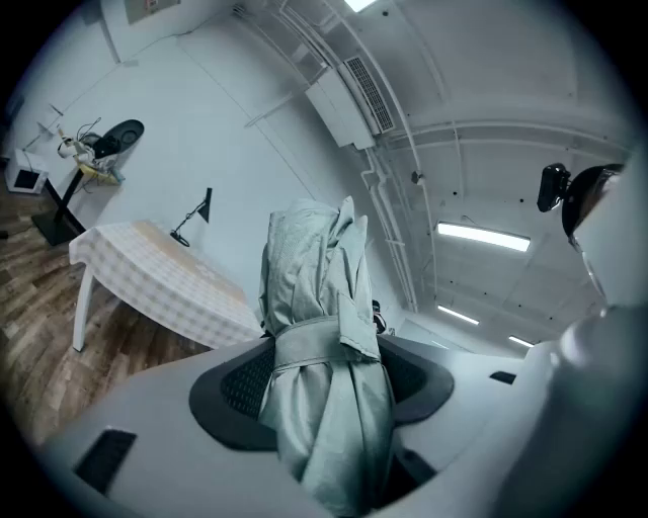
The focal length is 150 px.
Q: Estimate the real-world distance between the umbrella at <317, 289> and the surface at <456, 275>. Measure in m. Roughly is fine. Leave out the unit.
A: 4.3
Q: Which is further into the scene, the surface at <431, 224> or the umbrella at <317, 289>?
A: surface at <431, 224>
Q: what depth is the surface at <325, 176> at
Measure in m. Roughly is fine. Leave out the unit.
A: 2.0
